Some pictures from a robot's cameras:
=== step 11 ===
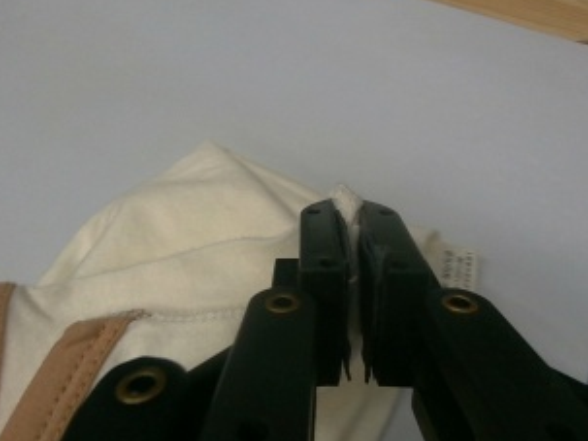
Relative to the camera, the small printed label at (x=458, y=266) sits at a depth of 14.1 centimeters.
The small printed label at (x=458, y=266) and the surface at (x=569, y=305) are 3.4 centimeters apart.
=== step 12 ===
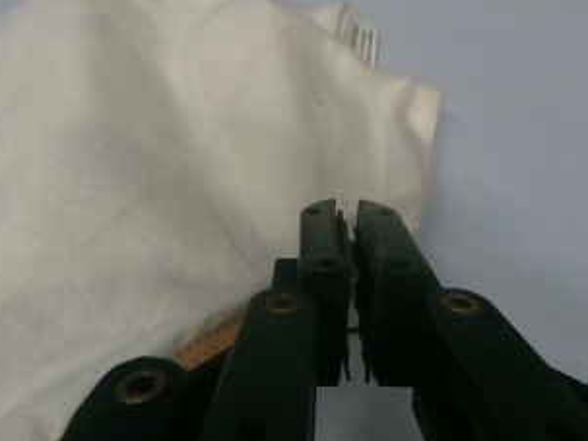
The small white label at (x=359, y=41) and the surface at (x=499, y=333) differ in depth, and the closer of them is the surface at (x=499, y=333).
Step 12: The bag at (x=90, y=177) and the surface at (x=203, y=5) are 8.9 centimeters apart.
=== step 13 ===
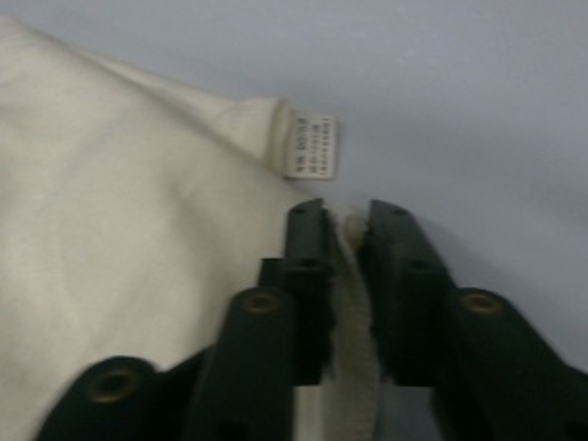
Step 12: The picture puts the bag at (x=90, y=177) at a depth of 11.3 centimeters.
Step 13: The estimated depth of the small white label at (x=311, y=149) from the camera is 12.3 centimeters.
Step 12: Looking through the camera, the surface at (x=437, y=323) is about 6.6 centimeters away.
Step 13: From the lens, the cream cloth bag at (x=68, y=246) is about 9.7 centimeters away.
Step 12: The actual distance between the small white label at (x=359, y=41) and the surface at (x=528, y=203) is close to 9.0 centimeters.
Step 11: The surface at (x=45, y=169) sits 19.4 centimeters from the camera.
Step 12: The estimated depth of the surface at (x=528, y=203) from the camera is 14.1 centimeters.
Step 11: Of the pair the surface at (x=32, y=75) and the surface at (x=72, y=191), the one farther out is the surface at (x=32, y=75).
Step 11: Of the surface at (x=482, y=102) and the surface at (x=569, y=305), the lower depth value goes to the surface at (x=569, y=305).
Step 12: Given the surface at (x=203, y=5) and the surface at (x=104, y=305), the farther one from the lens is the surface at (x=203, y=5).
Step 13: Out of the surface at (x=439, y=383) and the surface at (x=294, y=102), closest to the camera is the surface at (x=439, y=383).
